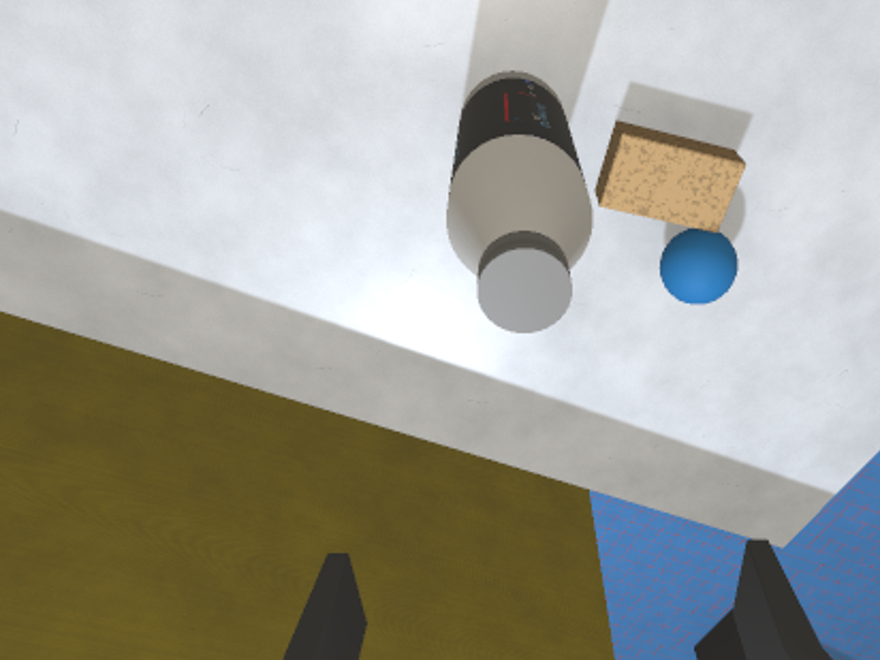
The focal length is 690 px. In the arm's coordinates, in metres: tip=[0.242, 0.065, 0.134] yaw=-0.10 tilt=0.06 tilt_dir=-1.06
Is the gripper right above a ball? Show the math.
Ball: pixel (699, 265)
Spot straight below the gripper: (527, 309)
Offset right in the image ≈ 0.094 m
Offset up in the image ≈ -0.059 m (measured in the arm's xy plane; from this camera angle, the point appears above the landing spot)
Image right, in the arm's axes = (cos(yaw), sin(yaw)) = (cos(-0.10), sin(-0.10)) = (0.995, -0.100)
Image up, in the arm's axes = (-sin(yaw), cos(yaw)) = (0.100, 0.995)
Move = offset right × image right + offset up × image up = 0.094 × (0.995, -0.100) + (-0.059) × (0.100, 0.995) = (0.088, -0.068) m
Goal = tip + move = (0.242, 0.065) + (0.088, -0.068) = (0.330, -0.003) m
Distance to move = √(0.088² + (-0.068)²) = 0.111 m
Lined up (within 0.02 m)? 0.111 ≥ 0.02, so no
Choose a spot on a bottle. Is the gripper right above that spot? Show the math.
Bottle: pixel (517, 201)
Spot straight below the gripper: (527, 309)
Offset right in the image ≈ 0.000 m
Offset up in the image ≈ 0.023 m
Image right, in the arm's axes = (cos(yaw), sin(yaw)) = (cos(-0.10), sin(-0.10)) = (0.995, -0.100)
Image up, in the arm's axes = (-sin(yaw), cos(yaw)) = (0.100, 0.995)
Move = offset right × image right + offset up × image up = 0.000 × (0.995, -0.100) + 0.023 × (0.100, 0.995) = (0.002, 0.023) m
Goal = tip + move = (0.242, 0.065) + (0.002, 0.023) = (0.244, 0.088) m
Distance to move = √(0.002² + 0.023²) = 0.023 m
Lined up (within 0.02 m)? 0.023 ≥ 0.02, so no
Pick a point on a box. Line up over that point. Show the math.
Box: pixel (667, 178)
Spot straight below the gripper: (527, 309)
Offset right in the image ≈ 0.077 m
Offset up in the image ≈ -0.016 m (measured in the arm's xy plane; from this camera angle, the point appears above the landing spot)
Image right, in the arm's axes = (cos(yaw), sin(yaw)) = (cos(-0.10), sin(-0.10)) = (0.995, -0.100)
Image up, in the arm's axes = (-sin(yaw), cos(yaw)) = (0.100, 0.995)
Move = offset right × image right + offset up × image up = 0.077 × (0.995, -0.100) + (-0.016) × (0.100, 0.995) = (0.075, -0.024) m
Goal = tip + move = (0.242, 0.065) + (0.075, -0.024) = (0.317, 0.041) m
Distance to move = √(0.075² + (-0.024)²) = 0.079 m
Lined up already (within 0.02 m)? 0.079 ≥ 0.02, so no
